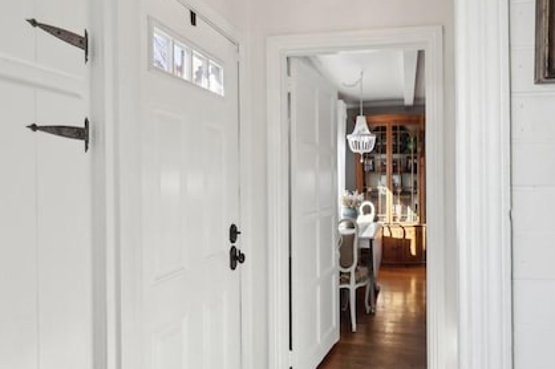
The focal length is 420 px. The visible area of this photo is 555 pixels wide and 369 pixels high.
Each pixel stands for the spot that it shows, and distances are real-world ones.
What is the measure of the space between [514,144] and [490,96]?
95mm

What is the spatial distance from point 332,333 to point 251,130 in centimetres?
171

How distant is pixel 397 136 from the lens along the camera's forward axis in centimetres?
595

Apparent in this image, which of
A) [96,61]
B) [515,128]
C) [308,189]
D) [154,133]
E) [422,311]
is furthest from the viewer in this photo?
[422,311]

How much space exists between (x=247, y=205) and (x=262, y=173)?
193 millimetres

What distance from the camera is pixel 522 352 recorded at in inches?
27.6

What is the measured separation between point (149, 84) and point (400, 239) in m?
5.04

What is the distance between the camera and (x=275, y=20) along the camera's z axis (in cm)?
229

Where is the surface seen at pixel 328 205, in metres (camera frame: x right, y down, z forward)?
(0.39, 0.15, 3.07)

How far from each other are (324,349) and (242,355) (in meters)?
0.83

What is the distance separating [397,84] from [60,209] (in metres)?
4.52

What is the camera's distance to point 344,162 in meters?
6.55

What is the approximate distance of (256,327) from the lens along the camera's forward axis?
2.40 meters

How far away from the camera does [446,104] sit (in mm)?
1998

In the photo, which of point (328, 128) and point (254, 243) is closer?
point (254, 243)

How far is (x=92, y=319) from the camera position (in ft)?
3.70

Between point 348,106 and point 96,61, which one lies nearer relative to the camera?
point 96,61

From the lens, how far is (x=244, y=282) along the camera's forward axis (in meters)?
2.30

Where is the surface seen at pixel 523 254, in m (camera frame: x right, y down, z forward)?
(0.44, 0.12, 0.70)

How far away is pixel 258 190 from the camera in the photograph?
2342 millimetres

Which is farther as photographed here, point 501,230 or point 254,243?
point 254,243

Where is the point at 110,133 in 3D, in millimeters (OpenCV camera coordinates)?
(-417, -132, 1121)

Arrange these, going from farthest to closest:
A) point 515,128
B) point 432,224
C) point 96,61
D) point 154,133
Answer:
point 432,224
point 154,133
point 96,61
point 515,128
